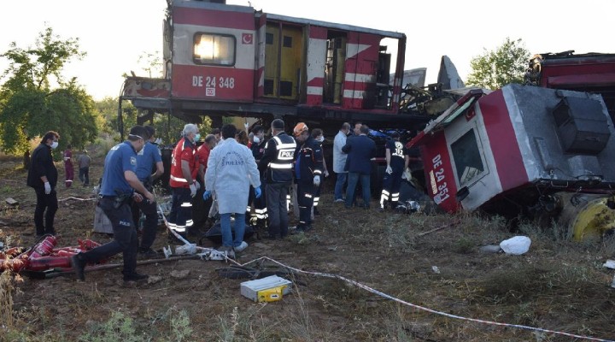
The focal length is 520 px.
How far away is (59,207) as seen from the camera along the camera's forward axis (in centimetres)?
1076

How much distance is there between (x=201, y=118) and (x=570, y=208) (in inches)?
364

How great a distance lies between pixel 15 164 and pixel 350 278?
81.6ft

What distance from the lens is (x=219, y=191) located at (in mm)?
6730

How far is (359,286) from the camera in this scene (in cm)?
516

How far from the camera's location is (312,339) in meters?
3.90

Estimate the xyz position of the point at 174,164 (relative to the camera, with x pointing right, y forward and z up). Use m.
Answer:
(-1.90, 7.38, 0.09)

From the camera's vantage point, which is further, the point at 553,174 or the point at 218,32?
the point at 218,32

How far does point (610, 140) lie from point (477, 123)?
2.04m

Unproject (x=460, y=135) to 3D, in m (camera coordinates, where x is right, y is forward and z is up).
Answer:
(2.61, 8.77, 0.60)

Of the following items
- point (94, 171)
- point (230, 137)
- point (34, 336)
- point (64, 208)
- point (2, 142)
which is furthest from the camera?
point (2, 142)

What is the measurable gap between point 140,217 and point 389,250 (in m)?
3.80

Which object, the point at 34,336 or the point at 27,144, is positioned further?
the point at 27,144

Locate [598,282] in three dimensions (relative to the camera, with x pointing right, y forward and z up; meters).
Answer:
(2.83, 5.02, -1.09)

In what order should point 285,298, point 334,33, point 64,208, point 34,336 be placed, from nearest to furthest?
point 34,336 < point 285,298 < point 64,208 < point 334,33

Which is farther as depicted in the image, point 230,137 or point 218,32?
point 218,32

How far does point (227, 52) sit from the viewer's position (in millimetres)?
11828

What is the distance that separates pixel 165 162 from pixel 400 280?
20.3ft

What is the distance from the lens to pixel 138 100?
11664 millimetres

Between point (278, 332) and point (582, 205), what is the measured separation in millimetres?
5000

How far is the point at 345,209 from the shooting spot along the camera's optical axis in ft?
33.8

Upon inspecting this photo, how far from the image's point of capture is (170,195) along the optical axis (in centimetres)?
1092

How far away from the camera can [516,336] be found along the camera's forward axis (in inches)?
157
